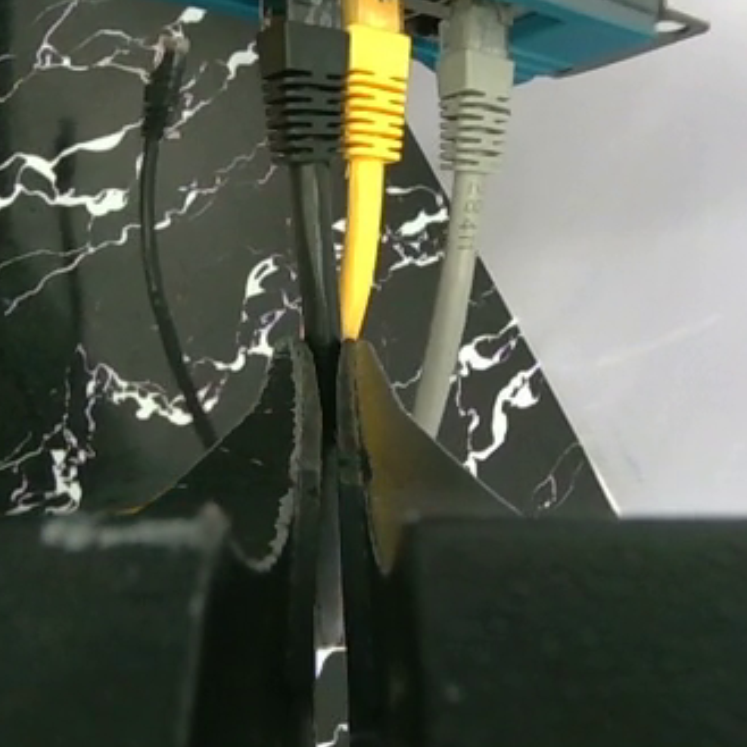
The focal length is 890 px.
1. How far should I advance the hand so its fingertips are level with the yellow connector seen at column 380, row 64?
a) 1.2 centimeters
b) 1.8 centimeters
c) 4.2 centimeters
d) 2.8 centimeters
c
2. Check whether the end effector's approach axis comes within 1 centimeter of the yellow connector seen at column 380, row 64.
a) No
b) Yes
a
